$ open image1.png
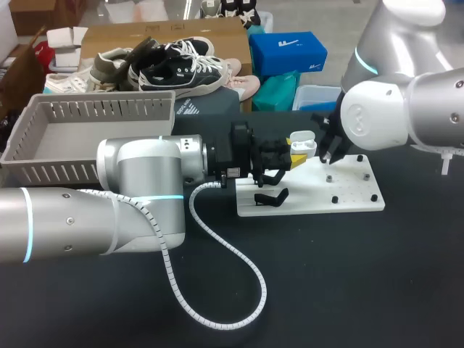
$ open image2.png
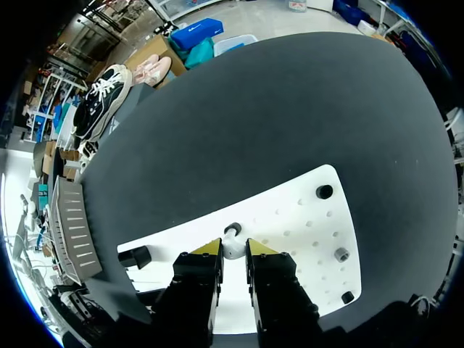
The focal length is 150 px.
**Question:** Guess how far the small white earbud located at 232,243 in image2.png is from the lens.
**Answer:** 9 centimeters

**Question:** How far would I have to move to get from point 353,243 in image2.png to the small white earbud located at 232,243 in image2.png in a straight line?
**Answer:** 11 centimeters

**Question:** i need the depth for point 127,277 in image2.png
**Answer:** 18 centimeters

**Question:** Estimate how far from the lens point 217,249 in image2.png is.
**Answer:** 8 centimeters

